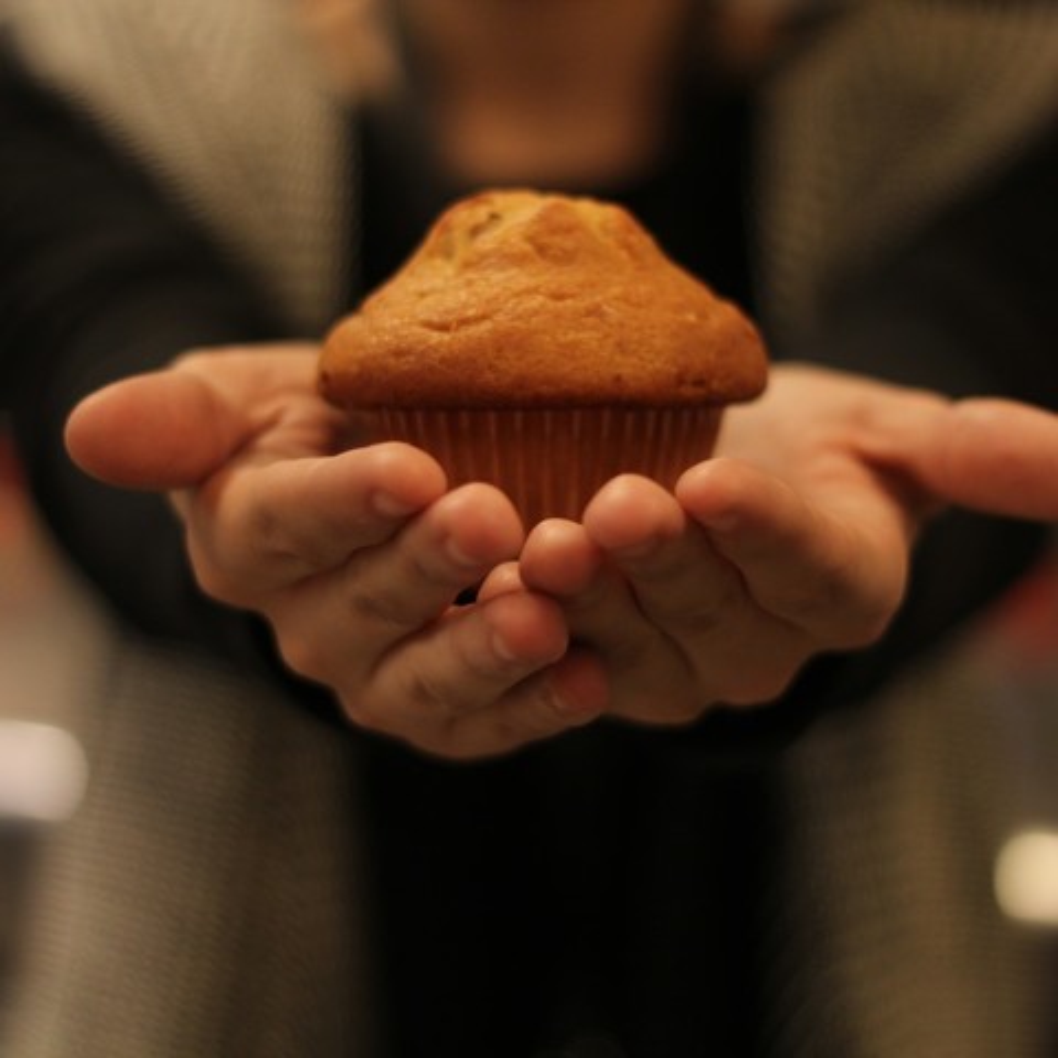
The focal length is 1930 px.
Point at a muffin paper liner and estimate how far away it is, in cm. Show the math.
Location: (556, 450)
Opposite edges: (371, 428), (710, 450)
Span in the image = sqrt((710 - 371)^2 + (450 - 428)^2) = 340 px
Actual span: about 5.8 cm
Depth = focal length * actual span / span in the image = 1930 * 5.8 / 340 = 32.9 cm
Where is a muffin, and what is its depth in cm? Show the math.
Location: (545, 353)
Opposite edges: (329, 336), (765, 366)
Span in the image = sqrt((765 - 329)^2 + (366 - 336)^2) = 437 px
Actual span: about 7.4 cm
Depth = focal length * actual span / span in the image = 1930 * 7.4 / 437 = 32.7 cm
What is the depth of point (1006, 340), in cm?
43.4
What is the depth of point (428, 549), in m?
0.27
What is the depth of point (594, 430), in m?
0.33
